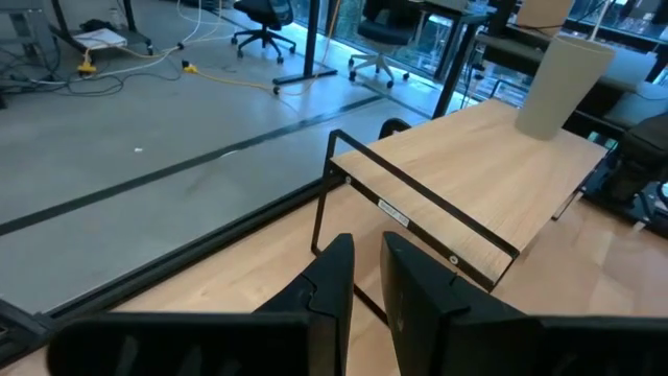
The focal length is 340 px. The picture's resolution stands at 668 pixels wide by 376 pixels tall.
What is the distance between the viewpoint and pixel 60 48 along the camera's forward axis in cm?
271.8

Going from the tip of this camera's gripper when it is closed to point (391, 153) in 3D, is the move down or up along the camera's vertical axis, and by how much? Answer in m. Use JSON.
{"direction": "up", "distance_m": 0.064}

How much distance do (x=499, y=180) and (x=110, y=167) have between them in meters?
1.941

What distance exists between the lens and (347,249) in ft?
0.297

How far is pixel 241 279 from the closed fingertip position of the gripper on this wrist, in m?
0.325

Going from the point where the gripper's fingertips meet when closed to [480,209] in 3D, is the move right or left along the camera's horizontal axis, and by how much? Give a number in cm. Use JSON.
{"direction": "right", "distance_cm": 13.4}

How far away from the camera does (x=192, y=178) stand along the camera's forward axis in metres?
1.789

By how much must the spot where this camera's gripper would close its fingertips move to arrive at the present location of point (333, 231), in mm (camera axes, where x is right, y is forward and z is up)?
(-15, 376, -38)

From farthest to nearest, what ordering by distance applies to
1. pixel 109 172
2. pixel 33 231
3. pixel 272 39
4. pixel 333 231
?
pixel 272 39 > pixel 109 172 > pixel 33 231 > pixel 333 231

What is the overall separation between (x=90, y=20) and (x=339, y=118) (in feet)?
7.790

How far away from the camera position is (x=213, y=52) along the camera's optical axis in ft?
10.544

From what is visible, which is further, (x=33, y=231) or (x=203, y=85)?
(x=203, y=85)

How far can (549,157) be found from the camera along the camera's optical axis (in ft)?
1.491

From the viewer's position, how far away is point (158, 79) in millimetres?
2611

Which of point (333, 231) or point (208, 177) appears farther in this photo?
point (208, 177)

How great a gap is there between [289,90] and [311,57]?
0.506 meters

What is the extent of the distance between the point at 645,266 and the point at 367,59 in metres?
3.311

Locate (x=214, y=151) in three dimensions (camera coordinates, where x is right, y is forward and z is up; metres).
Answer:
(-0.728, 2.000, 0.236)

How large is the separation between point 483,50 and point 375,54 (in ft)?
8.974

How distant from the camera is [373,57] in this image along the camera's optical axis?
11.392 feet

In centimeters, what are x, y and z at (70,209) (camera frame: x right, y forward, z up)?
(-119.6, 149.7, -7.9)

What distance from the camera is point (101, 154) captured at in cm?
182.3

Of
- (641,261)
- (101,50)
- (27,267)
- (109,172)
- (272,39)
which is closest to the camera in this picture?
(641,261)

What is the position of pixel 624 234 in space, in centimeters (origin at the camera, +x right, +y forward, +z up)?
(51.3, 59.6, -7.6)

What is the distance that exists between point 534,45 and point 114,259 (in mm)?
1691

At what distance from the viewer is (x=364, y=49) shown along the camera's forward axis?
12.045ft

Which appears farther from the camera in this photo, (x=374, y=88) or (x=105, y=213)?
(x=374, y=88)
